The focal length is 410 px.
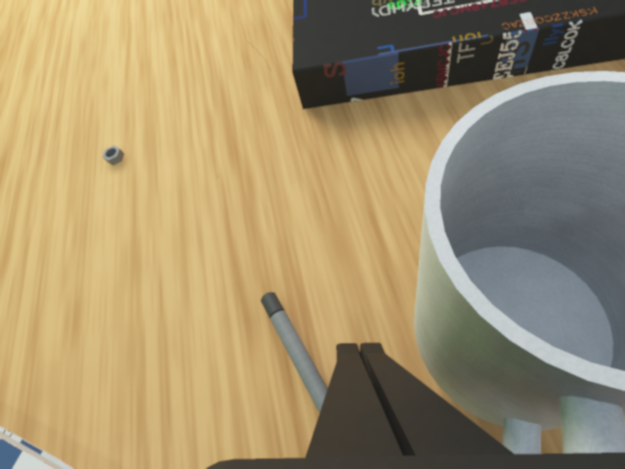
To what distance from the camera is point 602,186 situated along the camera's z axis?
0.384ft

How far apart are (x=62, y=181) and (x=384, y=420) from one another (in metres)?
0.233

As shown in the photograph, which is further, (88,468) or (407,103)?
(407,103)

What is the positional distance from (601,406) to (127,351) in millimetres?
171

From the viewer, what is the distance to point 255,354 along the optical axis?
167mm

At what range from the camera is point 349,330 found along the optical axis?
0.539 feet

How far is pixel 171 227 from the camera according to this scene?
0.207m

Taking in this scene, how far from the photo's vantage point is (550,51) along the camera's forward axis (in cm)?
19.7

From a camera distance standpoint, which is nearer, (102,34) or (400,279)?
(400,279)

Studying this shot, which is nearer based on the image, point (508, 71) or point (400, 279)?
point (400, 279)

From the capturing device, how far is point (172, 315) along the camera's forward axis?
0.600 ft

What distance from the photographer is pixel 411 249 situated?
0.577 feet

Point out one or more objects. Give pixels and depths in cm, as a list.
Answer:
- pen [295,349]: 15.8 cm
- mug [530,263]: 15.9 cm
- nut [113,155]: 23.2 cm

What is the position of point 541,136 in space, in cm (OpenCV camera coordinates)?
(6.1, -2.6, 10.8)

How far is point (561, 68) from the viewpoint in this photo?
0.675ft

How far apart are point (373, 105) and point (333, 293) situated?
10.8 cm

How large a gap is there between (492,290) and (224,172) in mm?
142

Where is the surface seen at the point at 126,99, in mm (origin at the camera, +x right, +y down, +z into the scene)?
(-120, -87, 263)
